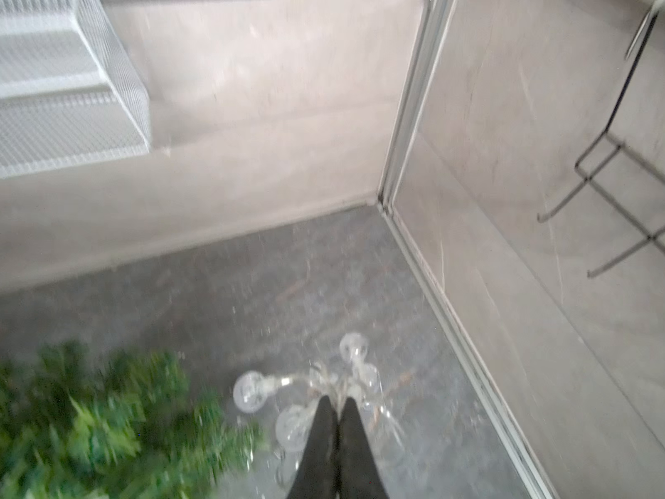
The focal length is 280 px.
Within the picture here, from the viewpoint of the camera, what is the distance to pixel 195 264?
23.22 inches

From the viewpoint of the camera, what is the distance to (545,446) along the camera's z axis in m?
0.45

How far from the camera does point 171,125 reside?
0.43 m

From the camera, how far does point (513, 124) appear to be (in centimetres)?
37.1

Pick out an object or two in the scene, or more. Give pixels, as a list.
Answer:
- string light (253,391)

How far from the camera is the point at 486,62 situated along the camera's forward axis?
388 mm

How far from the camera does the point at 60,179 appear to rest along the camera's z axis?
434 millimetres

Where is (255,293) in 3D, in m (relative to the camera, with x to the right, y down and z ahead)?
(-0.152, 0.082, 0.562)

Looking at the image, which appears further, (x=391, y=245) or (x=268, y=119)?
(x=391, y=245)

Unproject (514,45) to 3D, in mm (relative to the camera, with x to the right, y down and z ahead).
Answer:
(231, -241, 346)

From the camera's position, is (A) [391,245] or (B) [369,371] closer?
(B) [369,371]

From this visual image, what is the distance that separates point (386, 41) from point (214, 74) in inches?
10.28

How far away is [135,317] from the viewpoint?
524mm

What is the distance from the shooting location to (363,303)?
56.5cm

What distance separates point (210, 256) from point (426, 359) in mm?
475

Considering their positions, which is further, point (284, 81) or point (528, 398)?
point (528, 398)

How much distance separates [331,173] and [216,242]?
0.29m

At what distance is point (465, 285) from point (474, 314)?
0.06 meters
